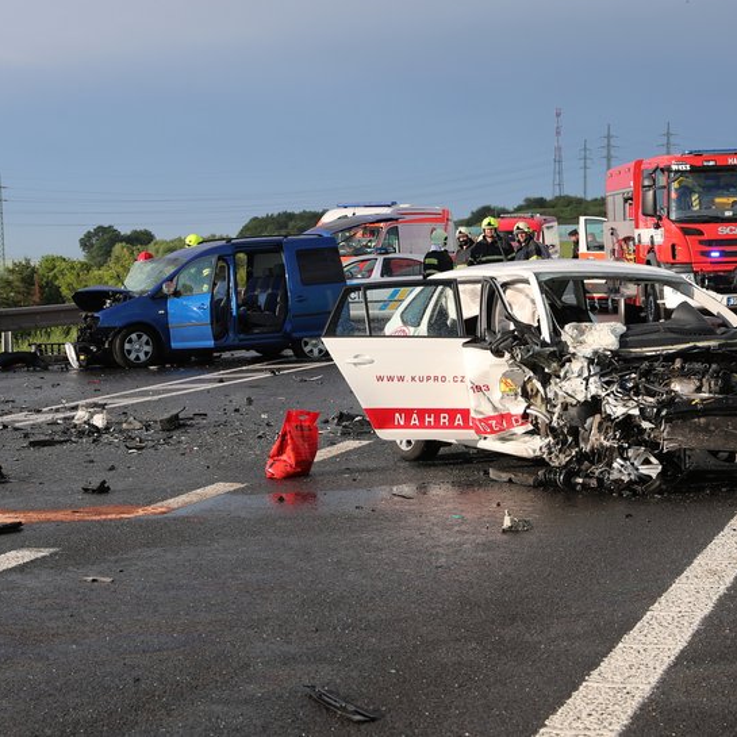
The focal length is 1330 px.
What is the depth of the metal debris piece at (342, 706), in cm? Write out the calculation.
Opposite edges: (304, 687), (374, 721)
Real size ≈ 27.2 cm
Apparent size = sqrt((374 - 304)^2 + (721 - 687)^2) = 78 px
Depth = focal length * real size / apparent size = 1330 * 27.2 / 78 = 463.8 cm
